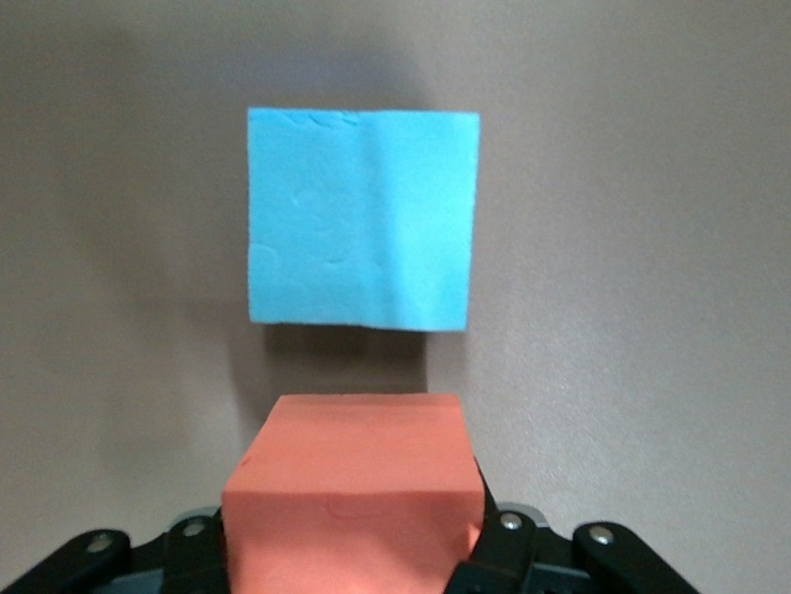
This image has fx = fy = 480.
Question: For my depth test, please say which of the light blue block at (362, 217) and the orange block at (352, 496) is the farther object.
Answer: light blue block

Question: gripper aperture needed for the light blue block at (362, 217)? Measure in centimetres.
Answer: 6.1

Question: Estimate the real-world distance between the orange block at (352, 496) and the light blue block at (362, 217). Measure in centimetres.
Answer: 7.0

